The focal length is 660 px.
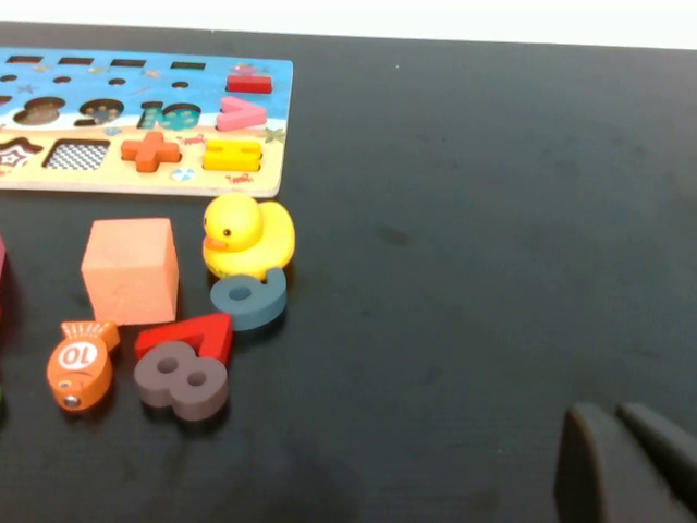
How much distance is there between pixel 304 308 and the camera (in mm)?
303

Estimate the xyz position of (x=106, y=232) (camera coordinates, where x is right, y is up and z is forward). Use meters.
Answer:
(-0.101, 0.016, 0.287)

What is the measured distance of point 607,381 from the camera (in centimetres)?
28.1

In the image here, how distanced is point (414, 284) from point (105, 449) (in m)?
0.154

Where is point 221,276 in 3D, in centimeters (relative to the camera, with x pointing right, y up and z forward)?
(-5.5, -0.3, 30.7)

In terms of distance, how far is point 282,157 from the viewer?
0.380 meters

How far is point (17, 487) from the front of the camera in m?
0.234

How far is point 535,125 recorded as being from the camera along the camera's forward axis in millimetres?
431

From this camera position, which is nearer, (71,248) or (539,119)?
(71,248)

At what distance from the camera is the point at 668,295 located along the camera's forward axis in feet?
1.053

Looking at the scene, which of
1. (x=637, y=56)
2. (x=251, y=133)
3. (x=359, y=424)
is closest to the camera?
(x=359, y=424)

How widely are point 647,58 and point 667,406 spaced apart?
13.64 inches

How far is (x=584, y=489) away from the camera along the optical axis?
0.324ft

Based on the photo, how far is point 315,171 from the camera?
0.383 metres

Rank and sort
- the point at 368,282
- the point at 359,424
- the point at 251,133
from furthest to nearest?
the point at 251,133 > the point at 368,282 > the point at 359,424

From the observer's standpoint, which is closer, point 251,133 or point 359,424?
point 359,424

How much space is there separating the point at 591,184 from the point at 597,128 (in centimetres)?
6.7

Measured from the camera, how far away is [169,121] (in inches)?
15.86

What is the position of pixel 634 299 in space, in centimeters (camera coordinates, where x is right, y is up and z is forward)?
(14.1, -1.5, 31.9)

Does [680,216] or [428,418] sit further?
[680,216]

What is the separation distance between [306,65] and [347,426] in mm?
303

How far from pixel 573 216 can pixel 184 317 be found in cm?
21.5

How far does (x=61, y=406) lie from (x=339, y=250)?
5.75 inches
